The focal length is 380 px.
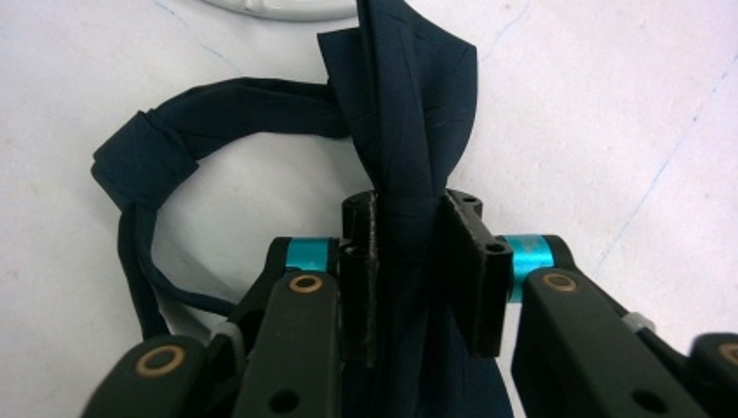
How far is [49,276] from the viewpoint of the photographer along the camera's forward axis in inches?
3.95

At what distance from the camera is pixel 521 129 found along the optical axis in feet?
0.41

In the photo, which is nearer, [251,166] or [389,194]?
[389,194]

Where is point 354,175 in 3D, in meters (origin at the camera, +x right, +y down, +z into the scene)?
(-0.004, -0.010, 0.115)

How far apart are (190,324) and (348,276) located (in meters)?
0.06

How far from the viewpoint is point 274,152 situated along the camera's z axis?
0.11 m

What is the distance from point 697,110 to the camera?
0.444ft

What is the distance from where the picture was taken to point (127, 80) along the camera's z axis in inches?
4.31

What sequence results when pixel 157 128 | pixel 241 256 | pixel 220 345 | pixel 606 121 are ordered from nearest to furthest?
pixel 220 345 < pixel 157 128 < pixel 241 256 < pixel 606 121

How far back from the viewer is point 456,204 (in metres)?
0.09

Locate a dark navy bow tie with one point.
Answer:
(409, 105)

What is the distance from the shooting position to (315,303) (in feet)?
0.21

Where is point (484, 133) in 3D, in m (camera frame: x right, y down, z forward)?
(0.038, -0.024, 0.123)

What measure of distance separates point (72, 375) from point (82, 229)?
3.8 cm

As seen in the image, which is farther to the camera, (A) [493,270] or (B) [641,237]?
(B) [641,237]

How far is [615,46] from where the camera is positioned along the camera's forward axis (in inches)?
5.28

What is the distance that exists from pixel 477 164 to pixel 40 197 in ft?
0.41

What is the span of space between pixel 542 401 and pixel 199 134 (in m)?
0.10
